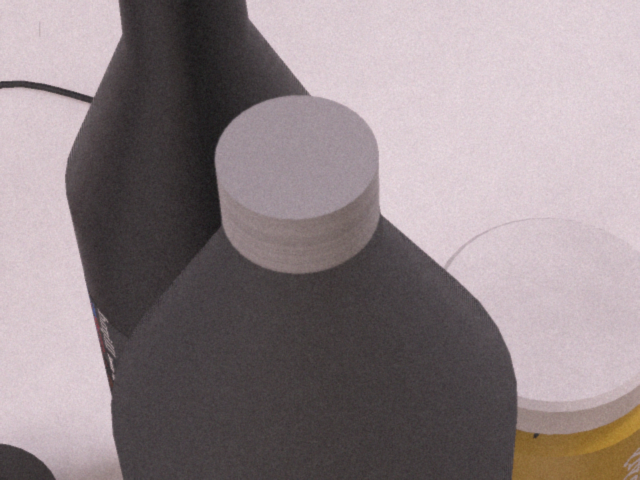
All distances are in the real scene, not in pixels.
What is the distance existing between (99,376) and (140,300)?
199 mm

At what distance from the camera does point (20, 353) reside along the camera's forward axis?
692mm

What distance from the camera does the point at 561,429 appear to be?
0.495 meters

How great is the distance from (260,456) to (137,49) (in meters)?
0.129

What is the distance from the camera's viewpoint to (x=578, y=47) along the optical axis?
78.0 cm

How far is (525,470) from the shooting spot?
19.97 inches

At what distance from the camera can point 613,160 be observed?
2.428 feet

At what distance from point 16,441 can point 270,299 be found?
13.49 inches

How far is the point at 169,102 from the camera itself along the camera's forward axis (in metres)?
0.454

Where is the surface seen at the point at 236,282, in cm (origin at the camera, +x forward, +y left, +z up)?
(35.0, 1.6, -0.8)

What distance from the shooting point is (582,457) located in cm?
50.2

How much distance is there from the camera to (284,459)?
36.0 centimetres

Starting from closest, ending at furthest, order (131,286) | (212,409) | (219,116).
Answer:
(212,409) < (219,116) < (131,286)

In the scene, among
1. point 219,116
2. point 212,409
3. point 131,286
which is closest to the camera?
point 212,409

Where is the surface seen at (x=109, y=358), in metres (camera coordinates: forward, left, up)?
(0.536, 0.061, -0.035)

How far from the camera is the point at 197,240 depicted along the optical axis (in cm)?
47.1

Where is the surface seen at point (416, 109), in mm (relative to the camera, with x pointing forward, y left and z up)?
(761, -40, 54)

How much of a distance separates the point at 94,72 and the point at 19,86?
1.26 inches

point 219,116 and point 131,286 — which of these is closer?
point 219,116

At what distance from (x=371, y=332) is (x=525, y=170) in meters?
0.395

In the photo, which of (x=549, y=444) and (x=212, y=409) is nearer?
(x=212, y=409)

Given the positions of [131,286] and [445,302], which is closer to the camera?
[445,302]

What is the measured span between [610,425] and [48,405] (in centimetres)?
25.1
